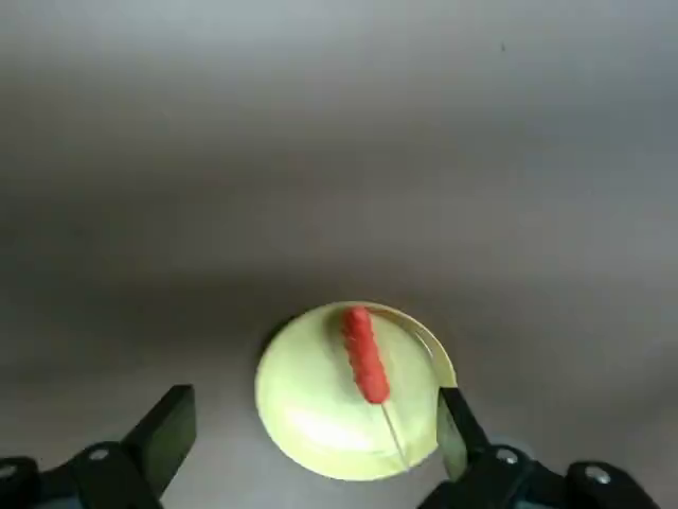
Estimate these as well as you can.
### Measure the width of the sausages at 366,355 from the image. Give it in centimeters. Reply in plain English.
Somewhere near 2.6 centimeters.

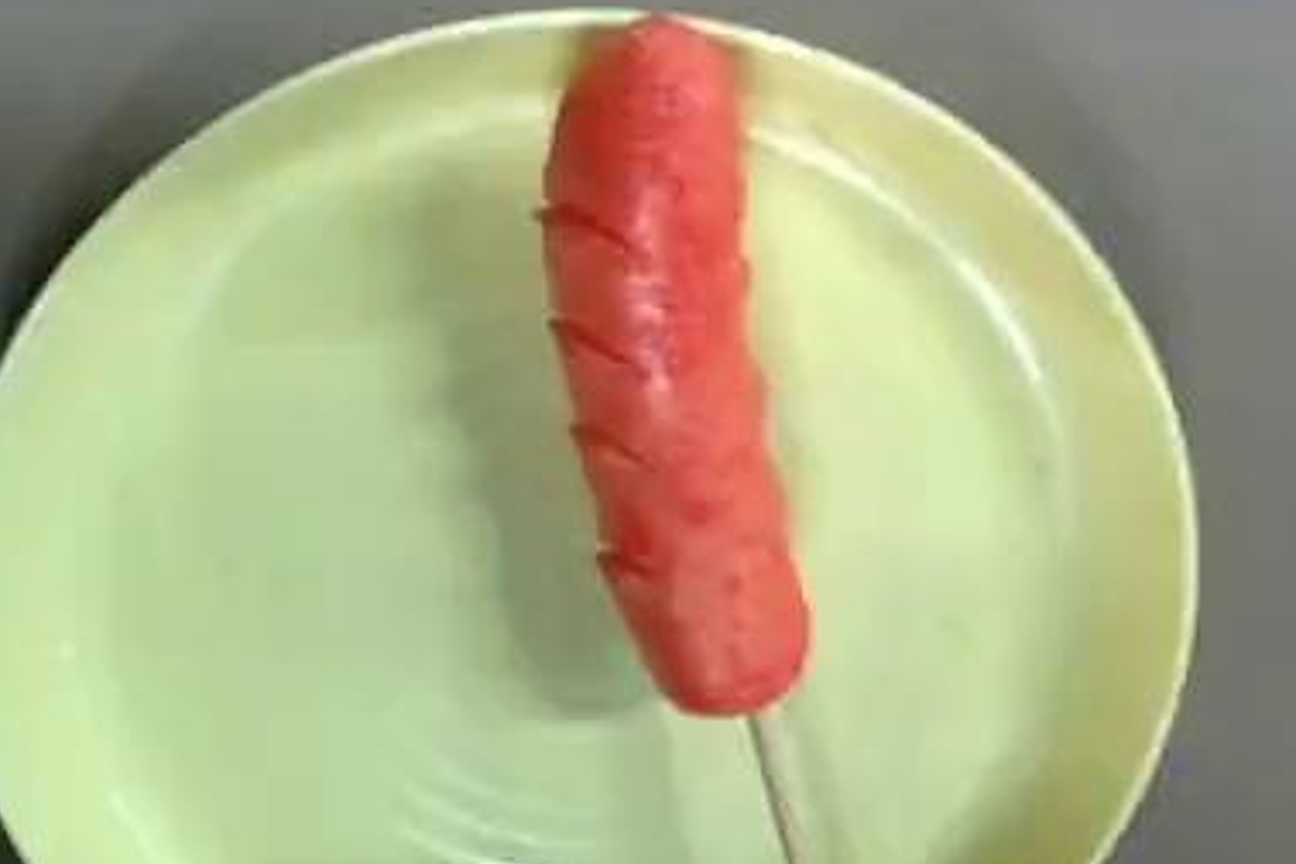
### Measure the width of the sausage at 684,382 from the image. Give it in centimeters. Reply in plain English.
Somewhere near 2.5 centimeters.

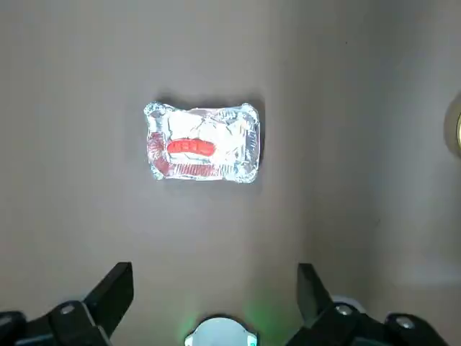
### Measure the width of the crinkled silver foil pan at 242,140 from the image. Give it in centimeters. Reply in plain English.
Somewhere near 14.6 centimeters.

